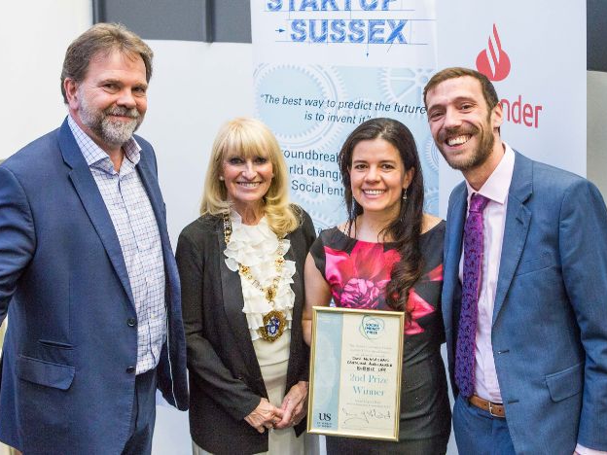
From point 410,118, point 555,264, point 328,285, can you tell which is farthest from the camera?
point 410,118

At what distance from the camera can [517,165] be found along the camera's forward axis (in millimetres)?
2567

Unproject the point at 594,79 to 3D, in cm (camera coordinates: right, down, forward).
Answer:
(116, -59, 330)

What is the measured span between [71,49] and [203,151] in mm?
1764

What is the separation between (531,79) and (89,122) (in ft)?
5.33

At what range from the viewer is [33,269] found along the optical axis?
259 cm

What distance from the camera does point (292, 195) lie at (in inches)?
156

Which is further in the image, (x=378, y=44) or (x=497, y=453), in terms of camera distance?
(x=378, y=44)

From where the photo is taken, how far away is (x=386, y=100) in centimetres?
365

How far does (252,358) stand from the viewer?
120 inches

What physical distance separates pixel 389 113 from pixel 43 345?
1.80 metres

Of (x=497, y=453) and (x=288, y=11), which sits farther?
(x=288, y=11)

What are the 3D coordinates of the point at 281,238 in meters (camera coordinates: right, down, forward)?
(-0.08, 0.04, 3.12)

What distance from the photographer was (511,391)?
256 cm

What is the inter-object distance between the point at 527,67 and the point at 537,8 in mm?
217

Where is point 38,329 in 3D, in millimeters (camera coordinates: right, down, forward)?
(-861, 330, 2677)

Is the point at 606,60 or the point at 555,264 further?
the point at 606,60

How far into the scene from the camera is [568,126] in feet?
9.95

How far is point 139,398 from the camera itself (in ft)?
9.51

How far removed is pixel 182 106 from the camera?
14.9 feet

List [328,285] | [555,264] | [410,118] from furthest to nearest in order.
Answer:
[410,118]
[328,285]
[555,264]

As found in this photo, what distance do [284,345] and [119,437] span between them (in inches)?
26.9

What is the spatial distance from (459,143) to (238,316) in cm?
102
